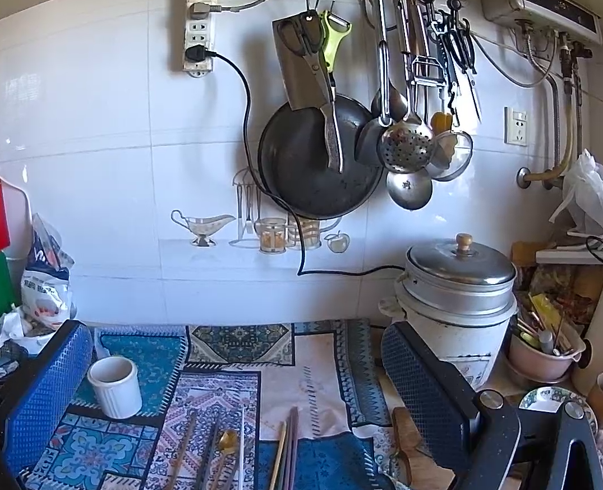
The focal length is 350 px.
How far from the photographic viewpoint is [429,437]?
8.4cm

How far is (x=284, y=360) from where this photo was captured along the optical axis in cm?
75.2

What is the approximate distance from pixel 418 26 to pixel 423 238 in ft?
1.46

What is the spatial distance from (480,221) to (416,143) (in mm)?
299

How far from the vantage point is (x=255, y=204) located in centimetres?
69.0

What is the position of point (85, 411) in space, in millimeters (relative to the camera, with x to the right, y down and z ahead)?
(-393, 329, 511)

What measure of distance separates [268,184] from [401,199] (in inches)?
9.99

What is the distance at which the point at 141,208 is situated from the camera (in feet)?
2.19

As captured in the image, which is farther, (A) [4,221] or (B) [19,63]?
(A) [4,221]

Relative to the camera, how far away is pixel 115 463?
0.42m

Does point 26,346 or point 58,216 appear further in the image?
point 58,216

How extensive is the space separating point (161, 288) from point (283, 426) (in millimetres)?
405

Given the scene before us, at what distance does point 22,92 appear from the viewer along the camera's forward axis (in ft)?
1.78

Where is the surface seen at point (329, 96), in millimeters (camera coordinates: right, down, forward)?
(54, -245, 540)

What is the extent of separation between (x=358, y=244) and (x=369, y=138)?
0.777 ft

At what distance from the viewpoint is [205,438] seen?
0.51m

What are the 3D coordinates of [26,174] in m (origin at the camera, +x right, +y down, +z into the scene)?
(-0.632, -0.163, 0.607)

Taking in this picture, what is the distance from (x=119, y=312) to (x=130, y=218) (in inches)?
9.66

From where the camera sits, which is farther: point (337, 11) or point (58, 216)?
point (58, 216)

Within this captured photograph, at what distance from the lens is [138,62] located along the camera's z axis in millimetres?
570

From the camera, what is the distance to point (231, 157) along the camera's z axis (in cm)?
65.5
